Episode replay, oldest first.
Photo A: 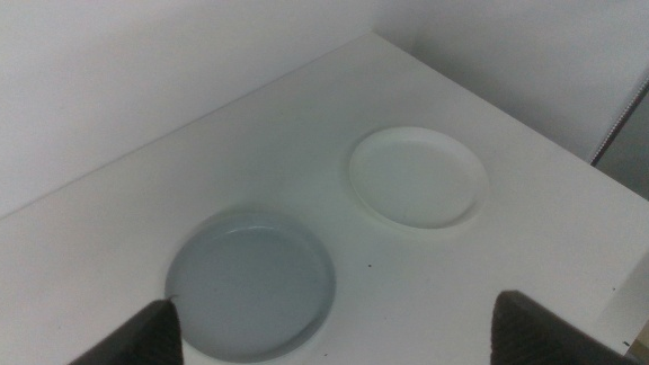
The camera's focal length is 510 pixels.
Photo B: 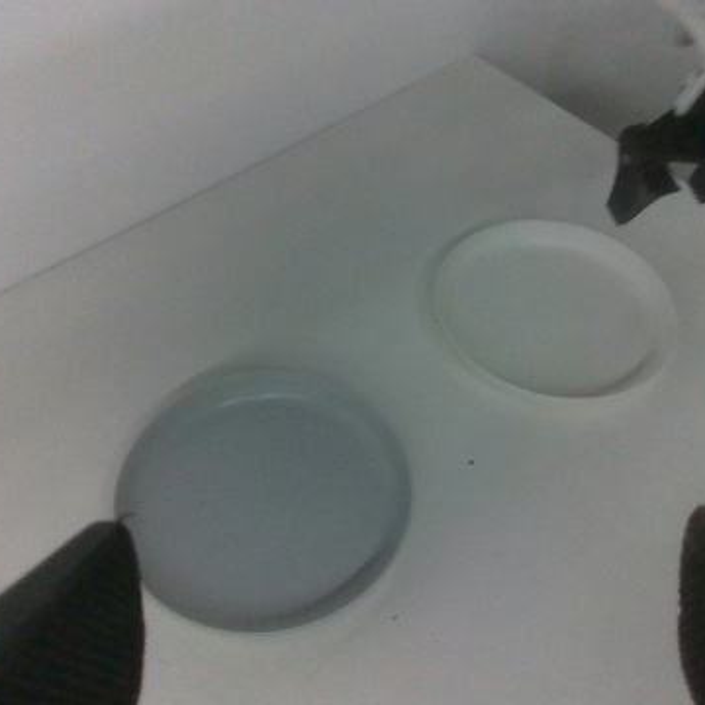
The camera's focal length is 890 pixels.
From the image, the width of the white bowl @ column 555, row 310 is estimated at 7.4 inches.
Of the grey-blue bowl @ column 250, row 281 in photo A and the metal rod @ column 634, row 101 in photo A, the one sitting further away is the metal rod.
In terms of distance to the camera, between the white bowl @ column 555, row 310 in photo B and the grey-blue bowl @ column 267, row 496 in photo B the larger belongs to the white bowl.
